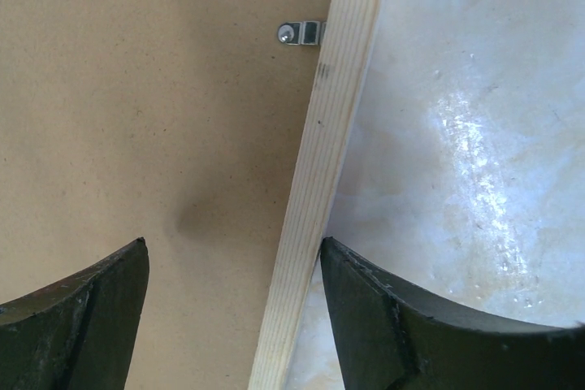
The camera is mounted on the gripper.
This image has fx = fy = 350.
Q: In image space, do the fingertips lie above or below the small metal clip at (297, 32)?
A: Below.
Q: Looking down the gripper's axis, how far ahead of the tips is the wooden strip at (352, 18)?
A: About 48 mm.
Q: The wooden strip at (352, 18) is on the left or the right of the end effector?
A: Right.
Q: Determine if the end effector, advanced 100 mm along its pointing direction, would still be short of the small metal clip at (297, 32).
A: No.
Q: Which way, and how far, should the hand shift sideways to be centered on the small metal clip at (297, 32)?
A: Right by 25 mm.
